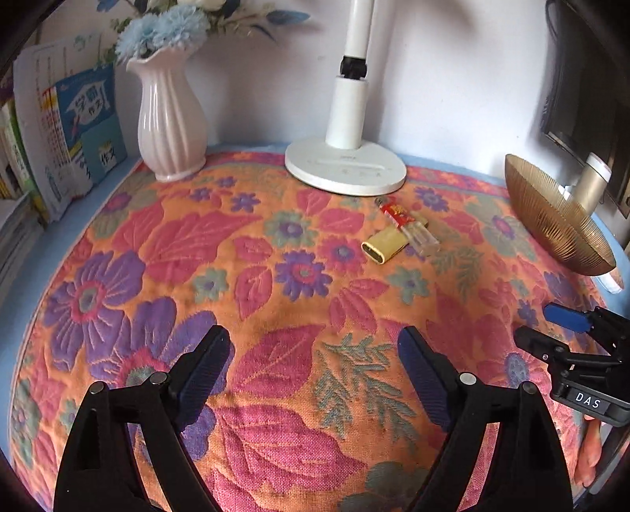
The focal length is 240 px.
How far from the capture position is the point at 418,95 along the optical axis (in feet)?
0.992

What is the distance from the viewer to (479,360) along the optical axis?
0.420ft

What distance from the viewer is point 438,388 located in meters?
0.068

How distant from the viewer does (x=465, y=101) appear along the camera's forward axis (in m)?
0.295

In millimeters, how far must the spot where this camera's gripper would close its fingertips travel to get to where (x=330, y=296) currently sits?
34

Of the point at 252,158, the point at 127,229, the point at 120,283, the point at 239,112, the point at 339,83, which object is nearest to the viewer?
the point at 120,283

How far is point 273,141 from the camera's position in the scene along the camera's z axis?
36.8cm

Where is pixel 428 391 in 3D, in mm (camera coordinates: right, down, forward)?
(44, 48, 75)

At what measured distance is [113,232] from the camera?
18.2cm

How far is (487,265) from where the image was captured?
193 mm

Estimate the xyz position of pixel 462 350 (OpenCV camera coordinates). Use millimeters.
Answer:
(102, 59, 134)

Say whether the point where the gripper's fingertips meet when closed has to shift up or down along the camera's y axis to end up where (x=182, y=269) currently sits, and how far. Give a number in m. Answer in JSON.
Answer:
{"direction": "up", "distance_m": 0.030}

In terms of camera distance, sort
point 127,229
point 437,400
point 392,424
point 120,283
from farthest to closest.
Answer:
point 127,229 → point 120,283 → point 392,424 → point 437,400

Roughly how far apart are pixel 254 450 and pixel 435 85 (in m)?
0.494

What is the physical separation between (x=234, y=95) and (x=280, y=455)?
43.2 centimetres

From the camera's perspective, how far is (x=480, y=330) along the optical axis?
14.5 cm

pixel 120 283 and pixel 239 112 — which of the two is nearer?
pixel 120 283

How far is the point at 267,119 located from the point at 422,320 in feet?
1.191

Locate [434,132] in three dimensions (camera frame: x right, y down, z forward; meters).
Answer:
(0.221, -0.237, 0.350)

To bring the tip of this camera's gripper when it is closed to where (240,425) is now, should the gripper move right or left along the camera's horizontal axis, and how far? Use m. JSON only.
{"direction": "left", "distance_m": 0.036}

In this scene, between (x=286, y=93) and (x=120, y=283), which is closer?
(x=120, y=283)

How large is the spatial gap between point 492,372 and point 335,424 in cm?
11.5

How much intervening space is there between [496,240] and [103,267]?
40.3 cm

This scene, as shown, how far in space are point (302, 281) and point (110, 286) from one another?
0.154 meters

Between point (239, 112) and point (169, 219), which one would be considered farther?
point (239, 112)

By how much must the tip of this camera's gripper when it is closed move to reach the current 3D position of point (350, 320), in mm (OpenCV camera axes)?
(24, 1, 18)

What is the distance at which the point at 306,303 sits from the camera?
0.154 metres
